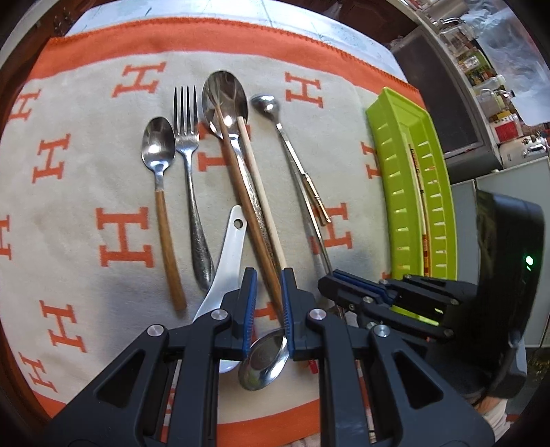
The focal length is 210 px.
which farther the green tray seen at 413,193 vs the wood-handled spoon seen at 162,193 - the green tray
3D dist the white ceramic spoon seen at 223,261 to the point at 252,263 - 2.1 centimetres
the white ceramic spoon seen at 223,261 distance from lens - 14.3 centimetres
